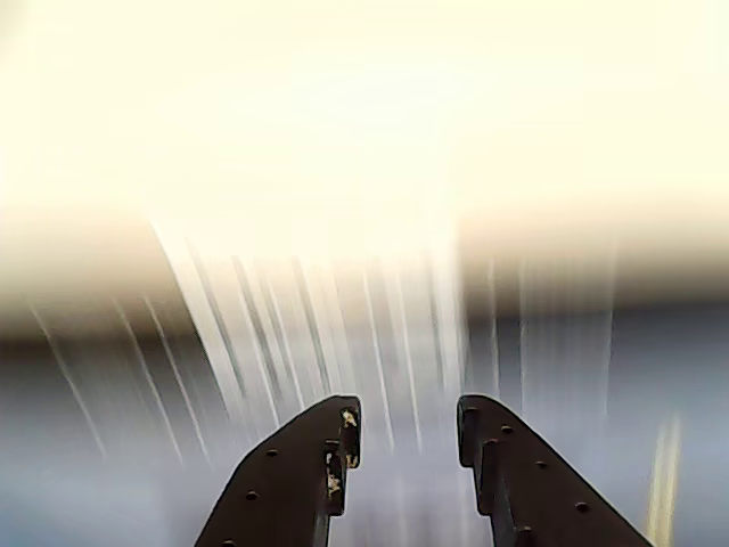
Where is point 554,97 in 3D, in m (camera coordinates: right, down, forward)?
(0.042, -0.044, 0.190)

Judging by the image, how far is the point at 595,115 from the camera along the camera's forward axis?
19.1 cm

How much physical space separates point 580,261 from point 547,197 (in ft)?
0.072

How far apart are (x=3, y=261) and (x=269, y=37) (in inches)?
3.90

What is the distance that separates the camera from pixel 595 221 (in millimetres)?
203

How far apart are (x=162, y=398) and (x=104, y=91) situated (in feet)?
0.305

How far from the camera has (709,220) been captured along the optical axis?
202mm

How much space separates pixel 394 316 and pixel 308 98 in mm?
66

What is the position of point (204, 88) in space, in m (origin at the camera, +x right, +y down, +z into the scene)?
(-0.047, -0.046, 0.187)

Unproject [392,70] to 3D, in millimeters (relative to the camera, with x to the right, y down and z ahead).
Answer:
(0, -51, 188)

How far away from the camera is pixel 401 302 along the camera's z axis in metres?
0.212

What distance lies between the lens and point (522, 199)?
0.658ft

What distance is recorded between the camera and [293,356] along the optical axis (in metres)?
0.220

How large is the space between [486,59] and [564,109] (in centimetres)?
2.4

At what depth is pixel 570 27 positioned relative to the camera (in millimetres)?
184

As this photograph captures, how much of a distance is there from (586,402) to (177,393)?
12.5cm

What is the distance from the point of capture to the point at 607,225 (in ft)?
0.667

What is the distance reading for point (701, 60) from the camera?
18.6cm
